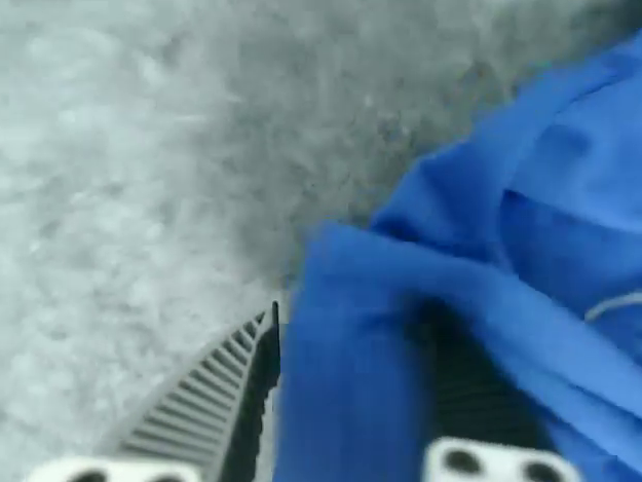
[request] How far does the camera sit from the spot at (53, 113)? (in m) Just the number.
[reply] 0.124
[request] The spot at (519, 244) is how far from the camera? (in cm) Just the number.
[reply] 12.7
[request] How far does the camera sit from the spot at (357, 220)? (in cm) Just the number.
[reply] 13.3
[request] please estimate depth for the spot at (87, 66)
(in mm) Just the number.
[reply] 120
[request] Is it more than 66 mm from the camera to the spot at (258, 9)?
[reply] Yes.
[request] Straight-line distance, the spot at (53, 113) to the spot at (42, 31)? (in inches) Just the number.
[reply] 0.8
